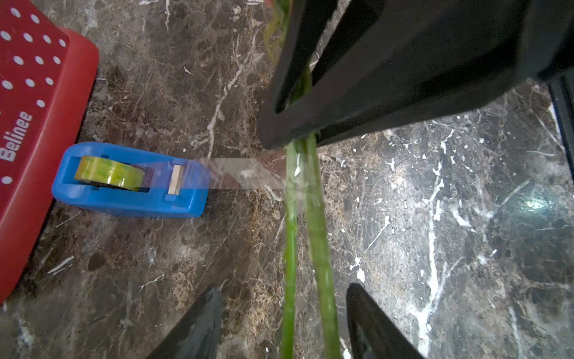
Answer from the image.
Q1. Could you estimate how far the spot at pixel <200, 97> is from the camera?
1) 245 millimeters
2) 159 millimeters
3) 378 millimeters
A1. 1

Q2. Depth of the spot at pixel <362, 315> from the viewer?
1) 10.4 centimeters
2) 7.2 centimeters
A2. 2

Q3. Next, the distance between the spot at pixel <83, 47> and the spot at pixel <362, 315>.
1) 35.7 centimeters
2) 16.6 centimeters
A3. 1

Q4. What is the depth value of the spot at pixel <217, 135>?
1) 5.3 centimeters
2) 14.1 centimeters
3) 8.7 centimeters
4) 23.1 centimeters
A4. 4

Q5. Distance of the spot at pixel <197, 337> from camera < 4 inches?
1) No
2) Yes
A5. 2

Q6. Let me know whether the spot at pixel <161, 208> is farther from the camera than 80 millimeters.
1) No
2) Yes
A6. 2

